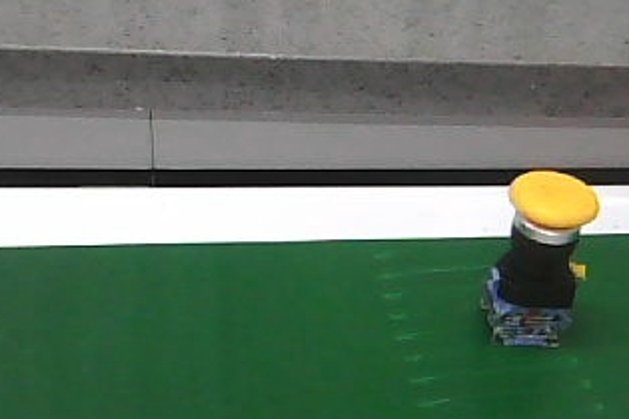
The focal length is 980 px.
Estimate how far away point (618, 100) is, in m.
0.656
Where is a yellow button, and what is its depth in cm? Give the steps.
Position in the image: (554, 200)
Edges: (512, 199), (598, 199)
Size in pixels = 598 − 512 = 86 px
Physical size ≈ 3.6 cm
Depth = focal length × physical size / size in pixels = 980 × 3.6 / 86 = 41.0 cm
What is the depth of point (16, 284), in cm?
44.6
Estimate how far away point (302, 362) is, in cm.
42.5
